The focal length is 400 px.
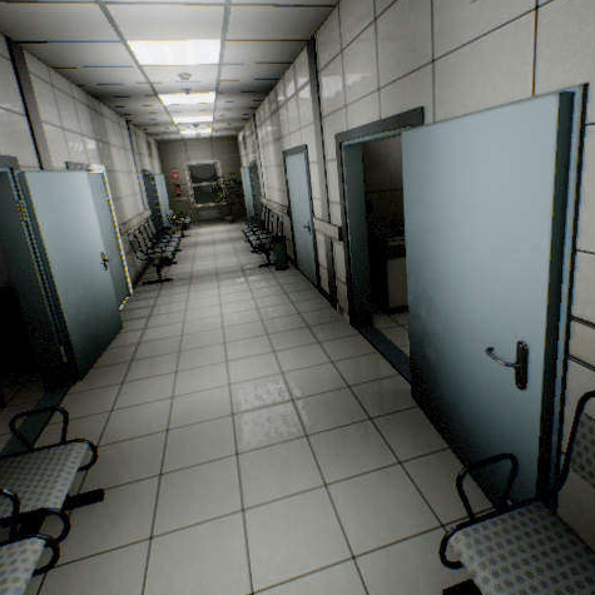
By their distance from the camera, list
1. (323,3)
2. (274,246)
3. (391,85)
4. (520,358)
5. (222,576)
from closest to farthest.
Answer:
(520,358), (222,576), (391,85), (323,3), (274,246)

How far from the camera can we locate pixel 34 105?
4202 mm

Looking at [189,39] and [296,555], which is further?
[189,39]

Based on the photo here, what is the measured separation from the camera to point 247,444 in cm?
300

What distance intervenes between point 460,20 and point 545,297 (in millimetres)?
1543

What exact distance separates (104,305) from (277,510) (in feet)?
11.8

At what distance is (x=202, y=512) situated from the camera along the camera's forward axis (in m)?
2.47

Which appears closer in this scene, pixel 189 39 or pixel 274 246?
pixel 189 39

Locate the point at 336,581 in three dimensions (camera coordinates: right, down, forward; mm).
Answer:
(193, 1327, 1961)

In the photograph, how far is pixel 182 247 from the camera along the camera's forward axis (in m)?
11.5

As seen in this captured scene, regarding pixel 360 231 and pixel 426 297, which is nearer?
pixel 426 297

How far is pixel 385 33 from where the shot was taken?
2766mm

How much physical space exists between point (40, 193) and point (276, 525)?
3.50 meters

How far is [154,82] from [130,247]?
10.3ft

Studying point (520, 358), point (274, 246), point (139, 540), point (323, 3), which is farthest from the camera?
point (274, 246)

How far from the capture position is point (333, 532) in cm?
220

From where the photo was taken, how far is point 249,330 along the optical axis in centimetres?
506

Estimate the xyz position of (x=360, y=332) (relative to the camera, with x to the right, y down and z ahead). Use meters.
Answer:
(0.73, 0.39, 4.58)

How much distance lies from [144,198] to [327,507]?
9522 millimetres

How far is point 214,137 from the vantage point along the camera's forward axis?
15.5 meters

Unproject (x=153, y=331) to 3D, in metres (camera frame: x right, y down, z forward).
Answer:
(-1.84, 0.42, 5.42)

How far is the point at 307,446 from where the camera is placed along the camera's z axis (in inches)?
114

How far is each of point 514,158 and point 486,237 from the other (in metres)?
0.40
